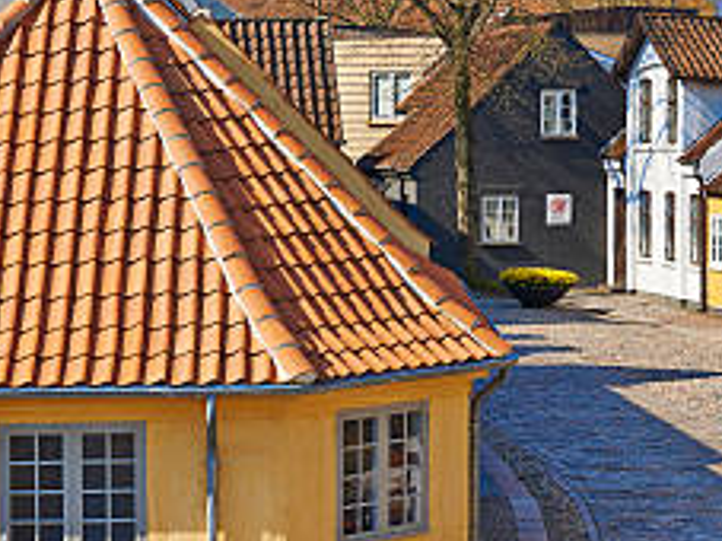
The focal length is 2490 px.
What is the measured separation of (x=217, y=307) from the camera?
18673 millimetres

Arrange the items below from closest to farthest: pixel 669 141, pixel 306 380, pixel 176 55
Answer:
pixel 306 380
pixel 176 55
pixel 669 141

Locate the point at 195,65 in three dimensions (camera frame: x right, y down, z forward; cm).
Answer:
(-139, -172, 2102)

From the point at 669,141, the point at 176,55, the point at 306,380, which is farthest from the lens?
the point at 669,141

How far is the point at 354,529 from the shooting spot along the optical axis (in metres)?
19.1

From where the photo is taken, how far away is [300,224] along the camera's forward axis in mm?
19993

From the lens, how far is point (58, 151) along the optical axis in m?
20.1

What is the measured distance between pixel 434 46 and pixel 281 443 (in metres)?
46.4

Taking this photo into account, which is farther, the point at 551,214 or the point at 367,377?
the point at 551,214

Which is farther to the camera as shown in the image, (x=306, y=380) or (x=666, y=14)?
(x=666, y=14)

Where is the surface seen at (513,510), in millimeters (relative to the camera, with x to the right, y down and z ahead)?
(1635, 2571, 26612)

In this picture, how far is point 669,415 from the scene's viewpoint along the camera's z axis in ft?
115

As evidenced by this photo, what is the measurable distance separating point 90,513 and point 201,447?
3.22ft

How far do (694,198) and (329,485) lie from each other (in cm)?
3462

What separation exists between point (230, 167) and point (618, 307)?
3525cm

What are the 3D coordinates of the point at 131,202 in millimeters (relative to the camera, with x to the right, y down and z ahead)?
(-1796, -536, 19594)

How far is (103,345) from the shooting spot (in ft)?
60.3

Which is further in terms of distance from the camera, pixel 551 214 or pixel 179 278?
pixel 551 214

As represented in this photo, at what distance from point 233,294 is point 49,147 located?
232 centimetres

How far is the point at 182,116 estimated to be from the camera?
2034 cm

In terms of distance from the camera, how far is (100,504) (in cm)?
1854

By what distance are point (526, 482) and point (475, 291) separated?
2768 cm

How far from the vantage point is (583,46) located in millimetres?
60921
